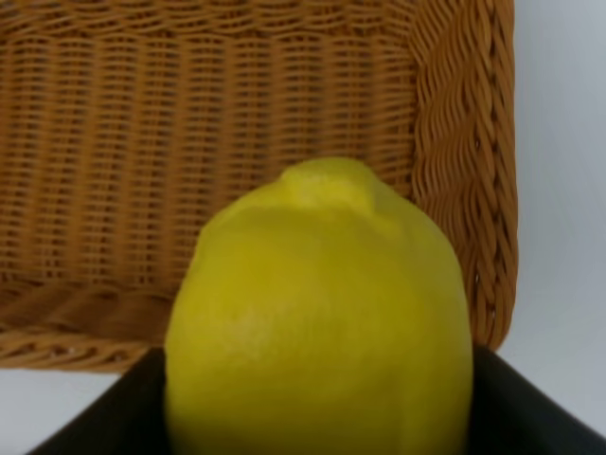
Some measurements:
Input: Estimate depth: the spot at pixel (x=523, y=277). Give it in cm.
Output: 27.1 cm
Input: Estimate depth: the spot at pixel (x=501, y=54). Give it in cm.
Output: 21.7 cm
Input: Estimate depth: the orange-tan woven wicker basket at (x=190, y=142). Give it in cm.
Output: 28.9 cm
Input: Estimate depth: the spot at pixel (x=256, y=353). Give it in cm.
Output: 8.6 cm
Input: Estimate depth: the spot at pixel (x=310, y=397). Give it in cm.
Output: 8.6 cm
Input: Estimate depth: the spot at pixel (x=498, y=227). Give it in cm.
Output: 21.1 cm
